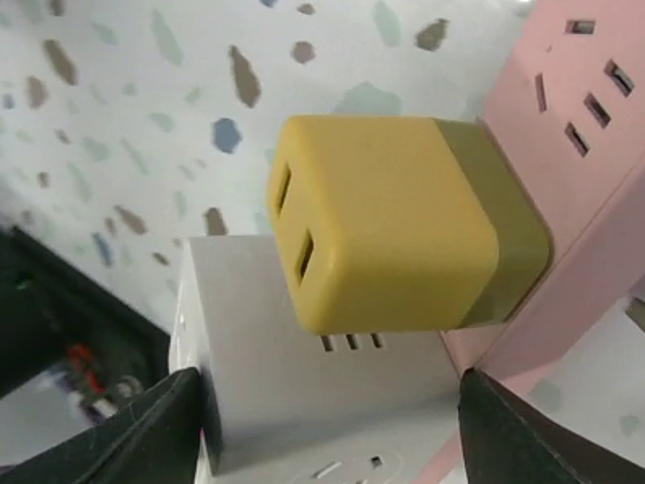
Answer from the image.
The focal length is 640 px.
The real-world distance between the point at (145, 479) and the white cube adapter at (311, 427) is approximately 0.040 metres.
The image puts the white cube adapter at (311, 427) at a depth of 0.131 metres.
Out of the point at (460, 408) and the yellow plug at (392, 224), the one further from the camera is the point at (460, 408).
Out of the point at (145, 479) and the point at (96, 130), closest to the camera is the point at (145, 479).
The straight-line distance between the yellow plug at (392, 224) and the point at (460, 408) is 0.056 metres.
